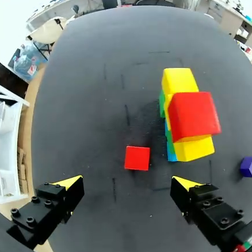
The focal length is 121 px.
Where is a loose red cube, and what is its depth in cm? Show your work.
Pixel: (137, 158)
Edge pixels: (125, 157), (149, 159)
Size in the image = sqrt((149 - 125)^2 + (159 - 157)^2) = 24 px
Real size: about 3.1 cm
Distance = focal length * real size / size in the image = 121 * 3.1 / 24 = 15.6 cm
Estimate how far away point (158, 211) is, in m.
0.16
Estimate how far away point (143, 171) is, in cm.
17.7
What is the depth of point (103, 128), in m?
0.20
